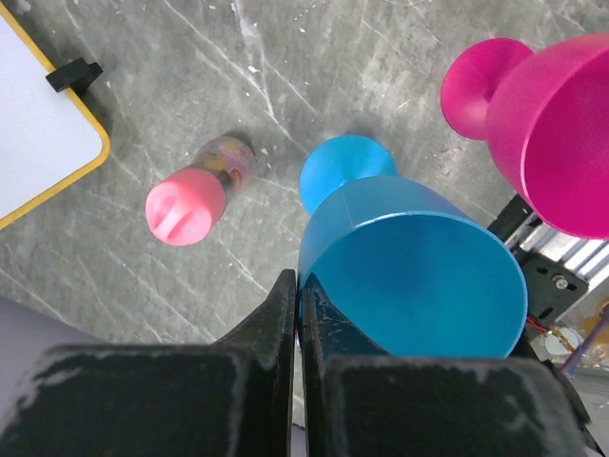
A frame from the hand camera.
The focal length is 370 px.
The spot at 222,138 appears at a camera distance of 307 millimeters.
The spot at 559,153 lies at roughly 192 millimeters from the camera.
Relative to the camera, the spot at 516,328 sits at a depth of 131 millimeters.
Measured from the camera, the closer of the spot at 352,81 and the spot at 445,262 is the spot at 445,262.
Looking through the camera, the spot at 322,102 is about 305 millimeters away.
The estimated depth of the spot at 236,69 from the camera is 300 millimeters.
